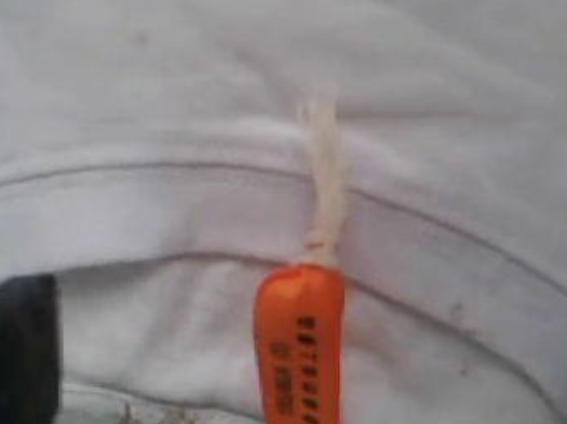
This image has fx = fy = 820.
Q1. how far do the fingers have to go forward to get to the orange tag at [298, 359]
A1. approx. 0.8 cm

